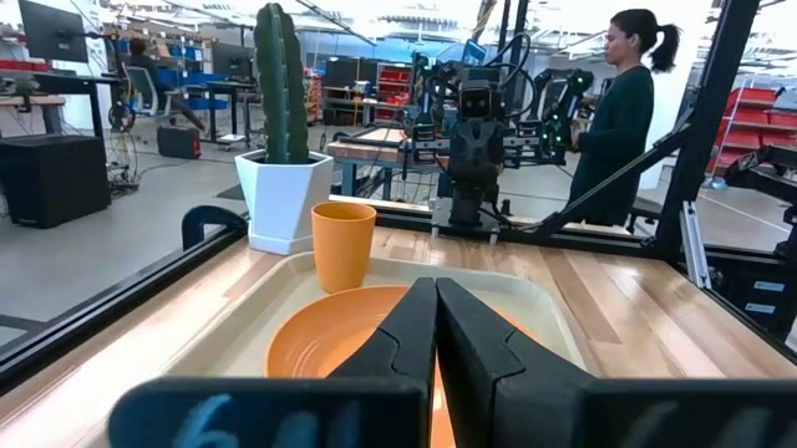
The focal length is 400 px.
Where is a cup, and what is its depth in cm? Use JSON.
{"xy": [344, 222], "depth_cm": 46.1}
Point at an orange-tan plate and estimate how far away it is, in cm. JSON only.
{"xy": [321, 335], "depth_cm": 40.2}
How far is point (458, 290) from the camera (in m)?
0.096
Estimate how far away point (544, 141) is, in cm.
57.7
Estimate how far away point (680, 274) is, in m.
0.670
